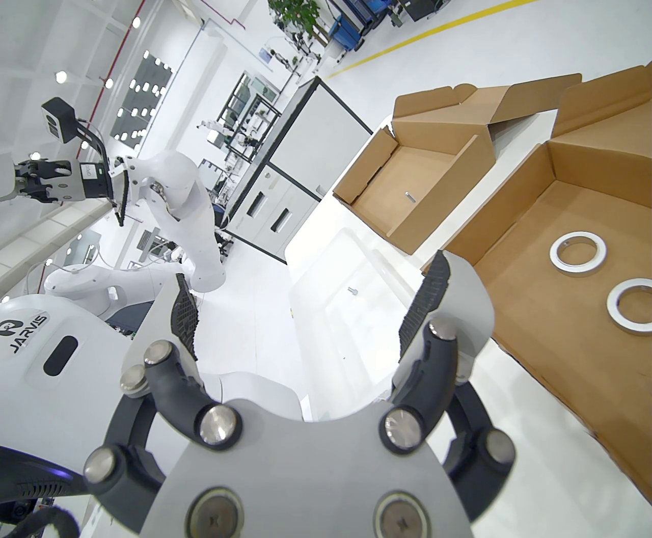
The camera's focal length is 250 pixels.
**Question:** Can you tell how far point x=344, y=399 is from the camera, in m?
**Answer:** Around 0.411 m

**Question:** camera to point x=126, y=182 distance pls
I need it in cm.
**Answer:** Around 38.9 cm

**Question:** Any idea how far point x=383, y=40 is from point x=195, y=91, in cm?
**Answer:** Around 355.8 cm

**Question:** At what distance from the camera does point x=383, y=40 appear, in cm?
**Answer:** Around 350.0 cm

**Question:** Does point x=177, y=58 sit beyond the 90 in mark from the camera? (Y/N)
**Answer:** Y

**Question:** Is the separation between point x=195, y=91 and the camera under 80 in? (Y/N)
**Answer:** N

